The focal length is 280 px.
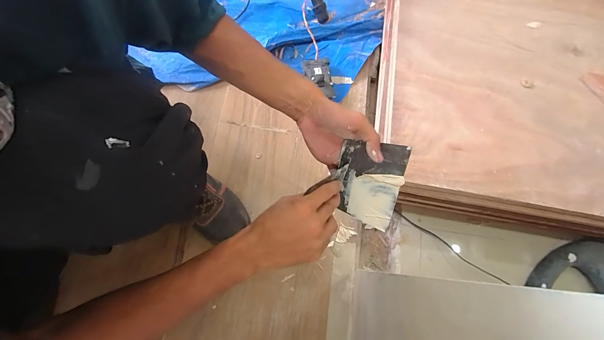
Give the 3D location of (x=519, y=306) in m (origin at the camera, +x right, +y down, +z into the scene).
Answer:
(0.145, 0.091, 0.186)

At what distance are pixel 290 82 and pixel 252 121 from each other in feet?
1.152

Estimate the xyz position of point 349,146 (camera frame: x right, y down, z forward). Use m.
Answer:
(0.069, -0.034, 0.403)

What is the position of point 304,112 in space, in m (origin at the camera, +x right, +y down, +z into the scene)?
(0.004, -0.081, 0.388)

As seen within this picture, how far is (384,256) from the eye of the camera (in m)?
0.671

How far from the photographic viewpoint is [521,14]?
69.4 cm

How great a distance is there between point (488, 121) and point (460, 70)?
0.131 meters

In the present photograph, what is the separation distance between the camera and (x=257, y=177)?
0.673 meters

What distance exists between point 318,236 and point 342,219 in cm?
31.1

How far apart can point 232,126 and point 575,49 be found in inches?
33.51

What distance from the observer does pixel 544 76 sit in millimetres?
636

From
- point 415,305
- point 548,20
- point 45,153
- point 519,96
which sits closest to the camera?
point 45,153

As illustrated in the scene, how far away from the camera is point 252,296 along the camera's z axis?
58.0cm

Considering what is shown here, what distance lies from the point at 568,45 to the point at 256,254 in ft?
2.840

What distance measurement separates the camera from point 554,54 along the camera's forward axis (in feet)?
2.158

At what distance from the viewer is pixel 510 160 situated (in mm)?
561

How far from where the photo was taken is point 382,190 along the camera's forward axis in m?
0.405

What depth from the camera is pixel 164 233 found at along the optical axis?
2.058 feet

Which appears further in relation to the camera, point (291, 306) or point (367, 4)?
point (367, 4)

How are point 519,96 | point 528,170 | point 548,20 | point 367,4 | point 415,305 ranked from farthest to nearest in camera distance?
1. point 367,4
2. point 548,20
3. point 519,96
4. point 528,170
5. point 415,305

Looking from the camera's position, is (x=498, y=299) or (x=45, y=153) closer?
(x=498, y=299)

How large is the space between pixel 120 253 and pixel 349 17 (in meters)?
0.855

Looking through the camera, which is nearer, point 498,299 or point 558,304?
point 558,304
